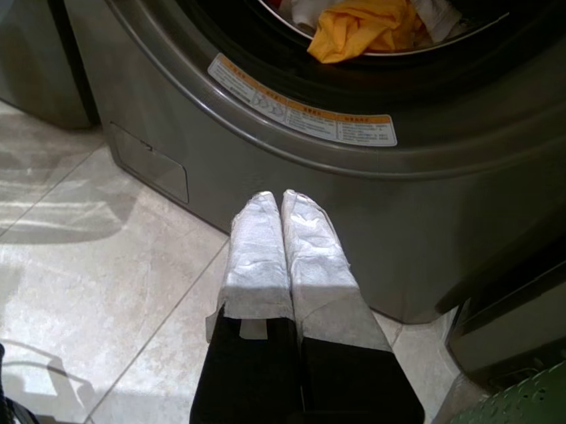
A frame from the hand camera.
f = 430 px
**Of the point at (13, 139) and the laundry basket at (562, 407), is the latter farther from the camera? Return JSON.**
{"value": false}

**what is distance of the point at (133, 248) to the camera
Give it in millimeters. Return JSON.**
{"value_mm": 734}

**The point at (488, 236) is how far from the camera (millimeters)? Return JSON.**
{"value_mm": 481}

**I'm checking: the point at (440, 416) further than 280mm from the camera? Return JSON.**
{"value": true}

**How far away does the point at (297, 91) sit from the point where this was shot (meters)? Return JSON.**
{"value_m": 0.488}

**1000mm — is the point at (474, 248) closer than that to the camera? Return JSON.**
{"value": true}

